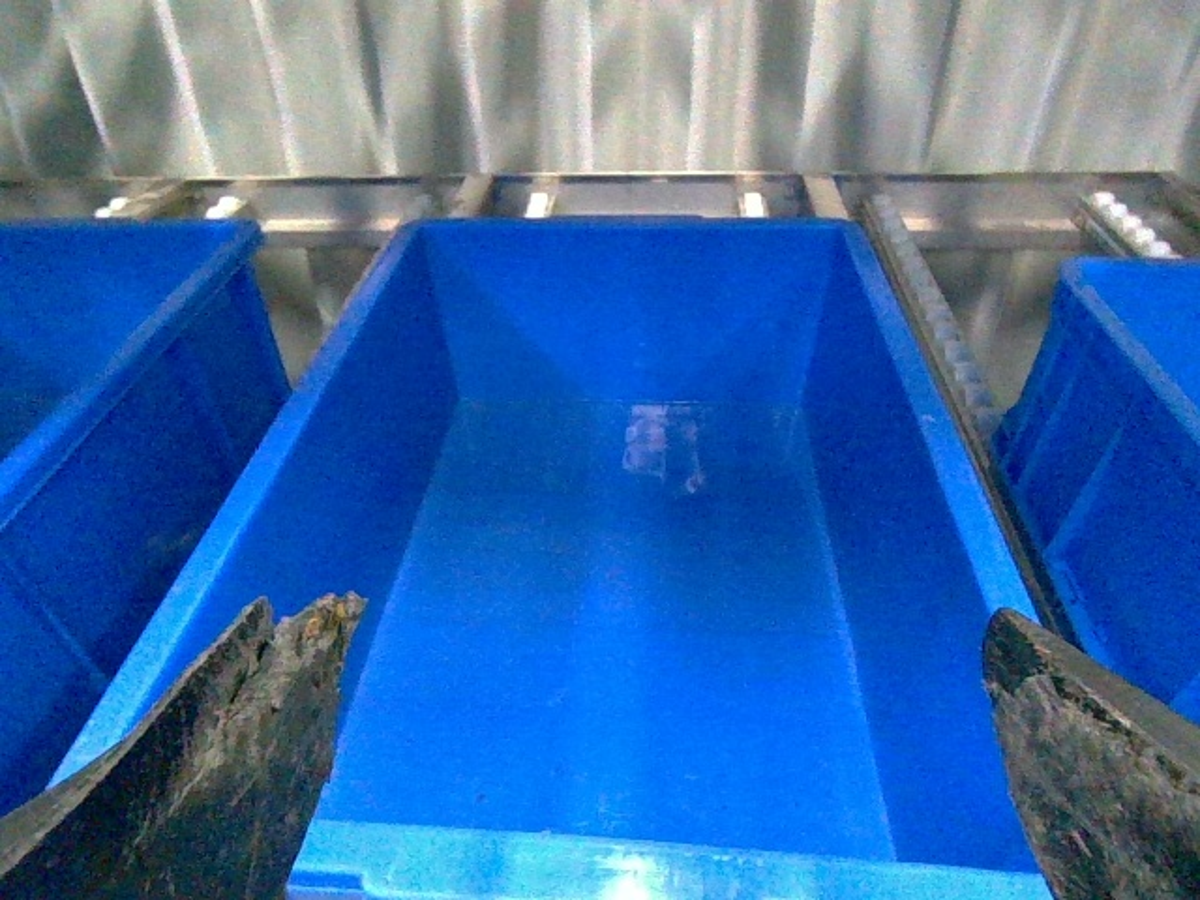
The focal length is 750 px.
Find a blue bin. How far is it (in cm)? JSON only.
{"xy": [640, 479], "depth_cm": 61.4}
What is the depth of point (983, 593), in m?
0.303
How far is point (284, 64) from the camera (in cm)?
108.2
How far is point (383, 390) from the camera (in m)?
0.518
